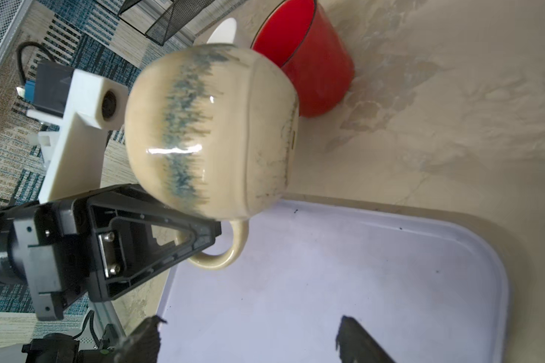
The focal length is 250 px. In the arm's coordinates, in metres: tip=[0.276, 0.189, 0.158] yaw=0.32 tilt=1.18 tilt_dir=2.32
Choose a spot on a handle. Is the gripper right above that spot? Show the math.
Handle: pixel (209, 262)
Going straight down, the gripper lands at: (385, 339)
Offset right in the picture: about -0.068 m
Offset up in the picture: about 0.045 m
Picture right, in the arm's axes = (cos(yaw), sin(yaw)) = (cos(0.32), sin(0.32)) = (0.949, 0.315)
Picture up, in the arm's axes = (-sin(yaw), cos(yaw)) = (-0.315, 0.949)
Move = offset right * picture right + offset up * picture up = -0.068 * (0.949, 0.315) + 0.045 * (-0.315, 0.949) = (-0.079, 0.021) m
Target = tip + move = (0.276, 0.189) + (-0.079, 0.021) = (0.197, 0.210) m
Distance to move = sqrt((-0.079)^2 + 0.021^2) = 0.082 m
Lined up (within 0.02 m)? 0.082 >= 0.02, so no
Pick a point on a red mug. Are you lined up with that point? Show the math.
Red mug: pixel (313, 73)
Going straight down, the gripper lands at: (385, 339)
Offset right in the picture: about 0.011 m (measured parallel to the ground, though from here the point appears left of the landing spot)
Offset up in the picture: about 0.210 m
Picture right, in the arm's axes = (cos(yaw), sin(yaw)) = (cos(0.32), sin(0.32)) = (0.949, 0.315)
Picture up, in the arm's axes = (-sin(yaw), cos(yaw)) = (-0.315, 0.949)
Move = offset right * picture right + offset up * picture up = 0.011 * (0.949, 0.315) + 0.210 * (-0.315, 0.949) = (-0.056, 0.203) m
Target = tip + move = (0.276, 0.189) + (-0.056, 0.203) = (0.220, 0.392) m
Distance to move = sqrt((-0.056)^2 + 0.203^2) = 0.211 m
Lined up (within 0.02 m)? 0.211 >= 0.02, so no
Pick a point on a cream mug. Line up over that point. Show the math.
Cream mug: pixel (212, 106)
Going straight down, the gripper lands at: (385, 339)
Offset right in the picture: about 0.011 m (measured parallel to the ground, though from here the point appears left of the landing spot)
Offset up in the picture: about 0.082 m
Picture right, in the arm's axes = (cos(yaw), sin(yaw)) = (cos(0.32), sin(0.32)) = (0.949, 0.315)
Picture up, in the arm's axes = (-sin(yaw), cos(yaw)) = (-0.315, 0.949)
Move = offset right * picture right + offset up * picture up = 0.011 * (0.949, 0.315) + 0.082 * (-0.315, 0.949) = (-0.015, 0.081) m
Target = tip + move = (0.276, 0.189) + (-0.015, 0.081) = (0.261, 0.270) m
Distance to move = sqrt((-0.015)^2 + 0.081^2) = 0.082 m
Lined up before the move (within 0.02 m)? 0.082 >= 0.02, so no
